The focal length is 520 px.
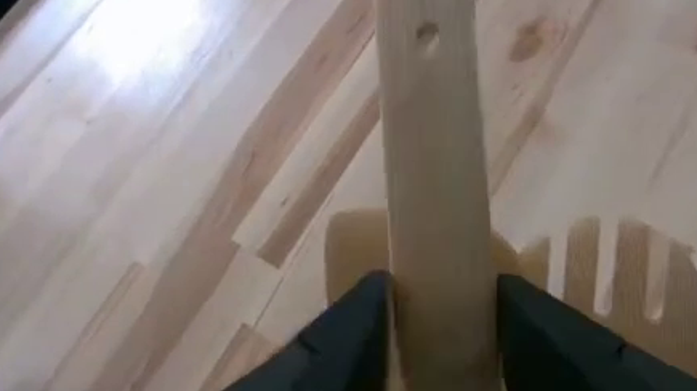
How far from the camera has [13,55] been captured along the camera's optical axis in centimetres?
50.6

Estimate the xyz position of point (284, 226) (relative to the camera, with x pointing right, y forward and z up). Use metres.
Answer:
(-0.043, 0.358, -0.021)

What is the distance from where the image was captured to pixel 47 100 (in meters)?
0.471

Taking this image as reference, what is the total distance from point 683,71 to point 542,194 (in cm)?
12.6

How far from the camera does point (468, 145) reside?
10.2 centimetres

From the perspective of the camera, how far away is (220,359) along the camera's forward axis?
0.334 metres

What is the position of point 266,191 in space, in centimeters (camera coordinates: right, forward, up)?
(-5.7, 37.3, 0.3)

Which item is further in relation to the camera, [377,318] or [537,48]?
[537,48]

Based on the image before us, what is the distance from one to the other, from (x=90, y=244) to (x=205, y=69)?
16.2cm

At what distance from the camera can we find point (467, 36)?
0.101 m

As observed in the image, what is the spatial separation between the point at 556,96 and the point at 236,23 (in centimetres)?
26.8

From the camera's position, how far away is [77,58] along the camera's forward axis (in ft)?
1.577

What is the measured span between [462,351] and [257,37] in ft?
1.247

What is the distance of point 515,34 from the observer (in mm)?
368

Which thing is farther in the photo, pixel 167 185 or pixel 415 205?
pixel 167 185

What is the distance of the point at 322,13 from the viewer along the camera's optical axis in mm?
424

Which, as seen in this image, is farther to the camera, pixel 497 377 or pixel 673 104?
pixel 673 104

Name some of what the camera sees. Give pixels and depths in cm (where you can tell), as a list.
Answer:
- pale flat wooden spatula handle [428,141]: 10.2 cm
- slotted turner [628,294]
